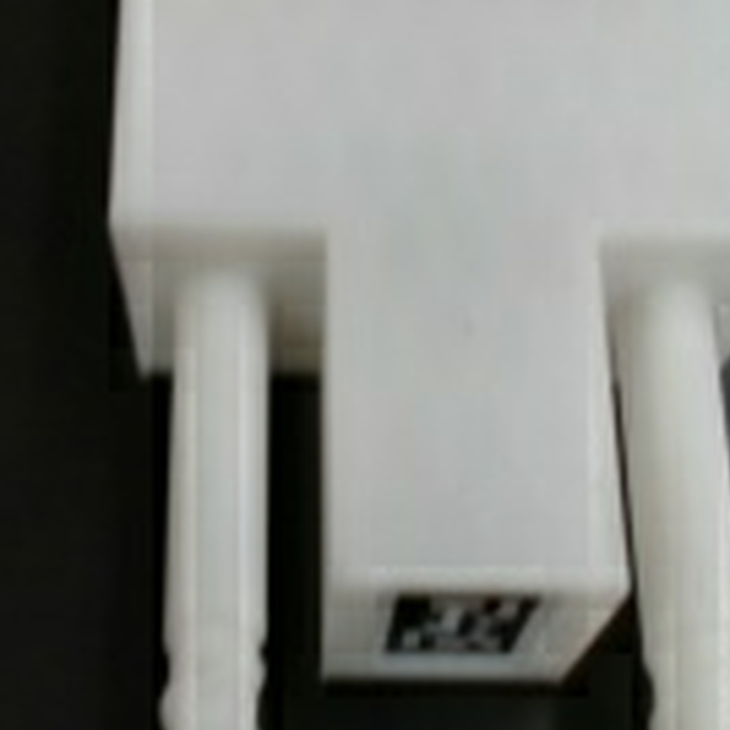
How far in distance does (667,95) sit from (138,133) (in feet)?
0.264

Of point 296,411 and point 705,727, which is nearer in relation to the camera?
point 705,727

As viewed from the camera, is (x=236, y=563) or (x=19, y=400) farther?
(x=19, y=400)

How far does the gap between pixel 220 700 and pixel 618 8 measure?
8.6 centimetres

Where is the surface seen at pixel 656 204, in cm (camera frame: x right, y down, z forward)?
(4.4, -1.4, 13.1)

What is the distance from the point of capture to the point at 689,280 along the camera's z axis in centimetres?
13.5

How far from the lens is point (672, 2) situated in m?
0.139

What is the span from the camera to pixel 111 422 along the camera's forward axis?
0.145m

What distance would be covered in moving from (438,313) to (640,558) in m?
0.039

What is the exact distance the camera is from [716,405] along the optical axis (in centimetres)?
13.4

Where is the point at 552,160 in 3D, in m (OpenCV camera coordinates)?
(0.028, -0.017, 0.131)

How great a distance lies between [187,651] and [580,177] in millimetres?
70

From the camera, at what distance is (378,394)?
4.73 inches

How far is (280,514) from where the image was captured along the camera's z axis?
0.144 meters

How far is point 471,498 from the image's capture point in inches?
4.65

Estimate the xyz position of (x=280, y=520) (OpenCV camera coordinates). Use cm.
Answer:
(-1.4, 1.5, 14.4)

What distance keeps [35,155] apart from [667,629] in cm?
11.7

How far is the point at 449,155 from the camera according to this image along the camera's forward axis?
130mm

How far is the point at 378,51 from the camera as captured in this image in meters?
0.133
